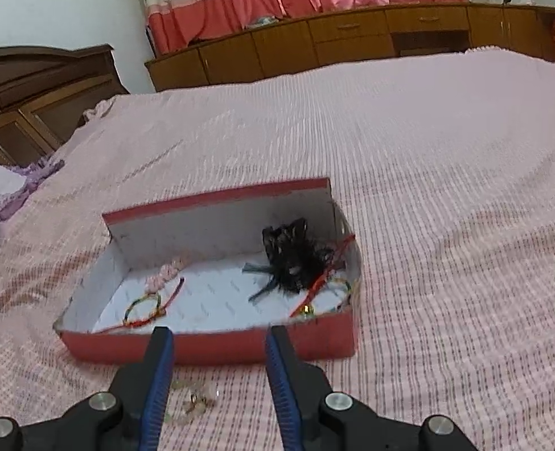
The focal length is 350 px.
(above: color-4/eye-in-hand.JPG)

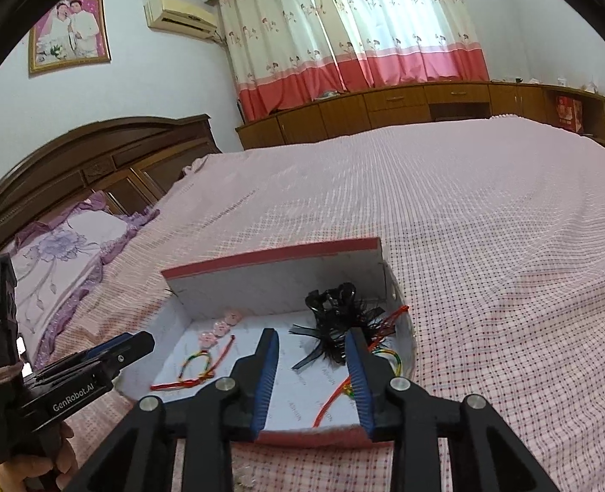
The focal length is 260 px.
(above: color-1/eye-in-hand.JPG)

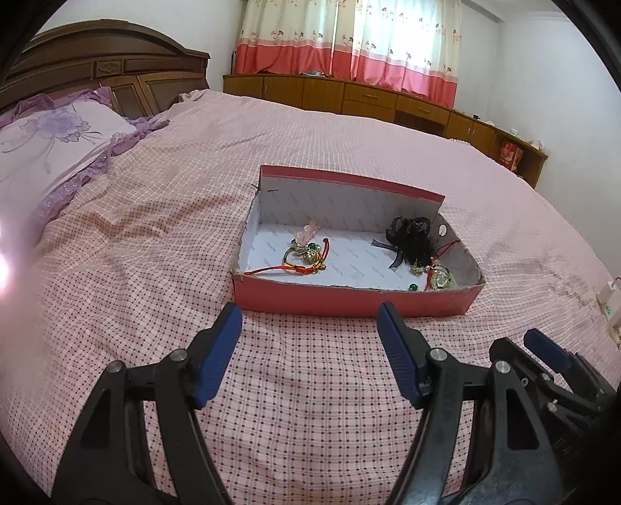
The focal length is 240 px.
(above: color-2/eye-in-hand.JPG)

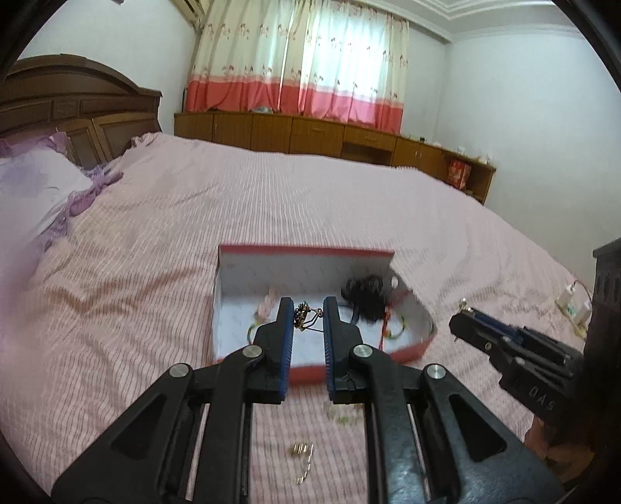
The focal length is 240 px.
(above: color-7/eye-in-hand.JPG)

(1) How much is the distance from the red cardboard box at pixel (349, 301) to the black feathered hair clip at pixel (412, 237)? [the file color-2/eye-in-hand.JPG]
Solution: About 0.157m
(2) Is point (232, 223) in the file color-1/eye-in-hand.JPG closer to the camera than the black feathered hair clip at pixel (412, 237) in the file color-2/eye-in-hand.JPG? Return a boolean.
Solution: False
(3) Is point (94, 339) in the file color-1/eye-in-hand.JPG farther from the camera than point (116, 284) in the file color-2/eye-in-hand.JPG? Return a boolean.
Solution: True
